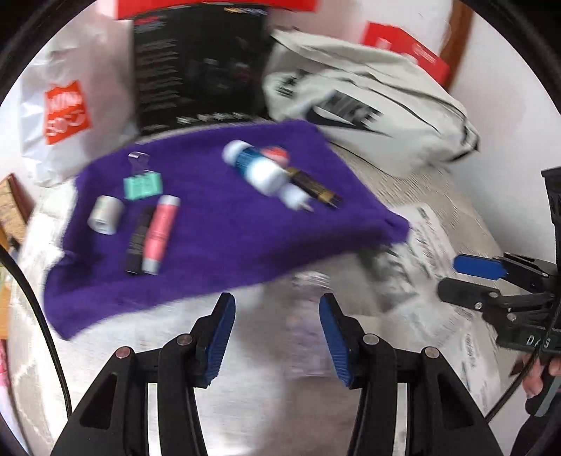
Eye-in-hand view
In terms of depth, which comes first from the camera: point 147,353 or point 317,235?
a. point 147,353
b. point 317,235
a.
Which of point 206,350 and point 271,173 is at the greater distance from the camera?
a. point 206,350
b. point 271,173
b.
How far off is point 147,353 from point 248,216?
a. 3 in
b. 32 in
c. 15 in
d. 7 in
d.
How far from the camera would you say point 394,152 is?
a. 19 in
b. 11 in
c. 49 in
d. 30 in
b.
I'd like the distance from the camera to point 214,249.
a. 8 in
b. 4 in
a.
